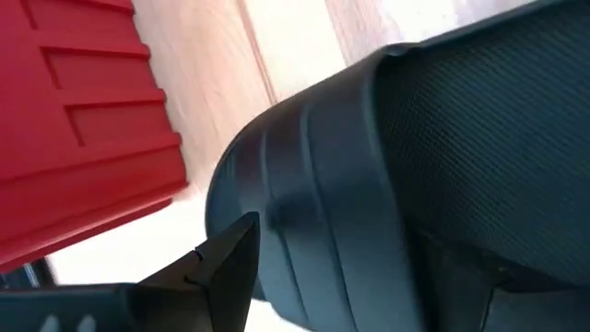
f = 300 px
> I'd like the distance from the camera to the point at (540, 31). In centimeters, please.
Looks like 8.6 centimeters.
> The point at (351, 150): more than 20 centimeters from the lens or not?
No.
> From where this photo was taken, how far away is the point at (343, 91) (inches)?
The depth is 3.4 inches.
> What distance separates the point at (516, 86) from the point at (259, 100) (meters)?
I'd say 0.122 meters.
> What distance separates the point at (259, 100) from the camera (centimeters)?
That's 17.3 centimeters.
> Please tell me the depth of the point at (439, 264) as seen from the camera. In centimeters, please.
Roughly 7.5 centimeters.
